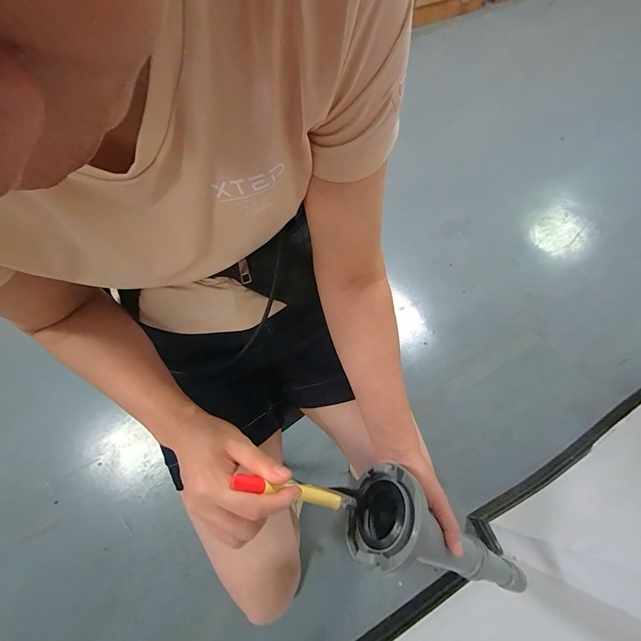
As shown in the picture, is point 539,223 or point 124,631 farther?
point 539,223

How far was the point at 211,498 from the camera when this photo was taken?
0.26 metres

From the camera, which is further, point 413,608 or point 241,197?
point 413,608

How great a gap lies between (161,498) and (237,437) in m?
0.81

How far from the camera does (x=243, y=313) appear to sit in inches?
15.31

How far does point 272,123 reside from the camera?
0.20m

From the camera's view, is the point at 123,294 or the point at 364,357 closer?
the point at 364,357

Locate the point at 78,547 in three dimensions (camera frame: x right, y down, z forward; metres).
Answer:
(-0.697, 0.654, 0.919)

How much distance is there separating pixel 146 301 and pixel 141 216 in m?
0.18

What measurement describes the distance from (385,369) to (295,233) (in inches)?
7.65

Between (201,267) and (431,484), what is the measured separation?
0.35 meters

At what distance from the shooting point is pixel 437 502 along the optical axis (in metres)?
0.36

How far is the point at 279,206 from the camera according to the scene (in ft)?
0.89

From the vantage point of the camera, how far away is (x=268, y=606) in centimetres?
39.1

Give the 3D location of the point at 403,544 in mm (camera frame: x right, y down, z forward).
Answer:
(83, 224, 319)

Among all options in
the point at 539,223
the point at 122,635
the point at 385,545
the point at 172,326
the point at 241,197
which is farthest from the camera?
the point at 539,223

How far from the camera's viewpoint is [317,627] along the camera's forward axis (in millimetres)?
767

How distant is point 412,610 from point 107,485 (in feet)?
2.85

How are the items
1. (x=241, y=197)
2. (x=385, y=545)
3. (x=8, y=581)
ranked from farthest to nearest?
(x=8, y=581) > (x=385, y=545) > (x=241, y=197)

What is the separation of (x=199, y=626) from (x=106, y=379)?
809mm

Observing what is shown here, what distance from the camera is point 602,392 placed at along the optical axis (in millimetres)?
1006

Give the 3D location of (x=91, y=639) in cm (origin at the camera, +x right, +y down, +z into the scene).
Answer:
(-56.8, 79.0, 78.9)

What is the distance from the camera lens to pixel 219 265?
0.999 ft
